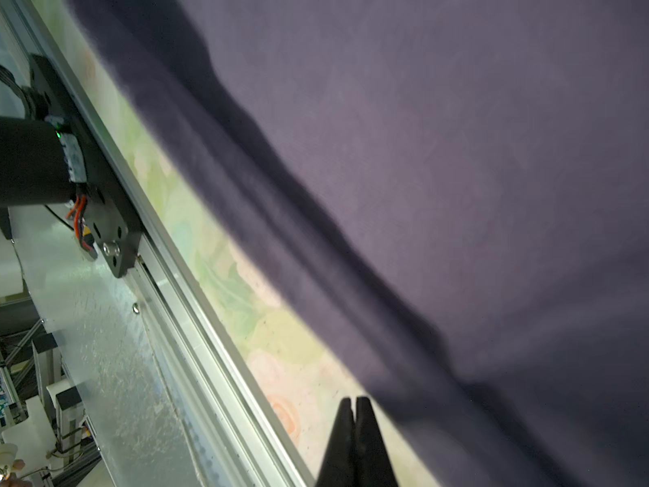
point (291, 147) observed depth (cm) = 11
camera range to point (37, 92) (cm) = 27
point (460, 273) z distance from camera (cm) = 8
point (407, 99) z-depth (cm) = 8
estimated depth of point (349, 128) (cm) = 9
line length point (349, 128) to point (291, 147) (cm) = 3
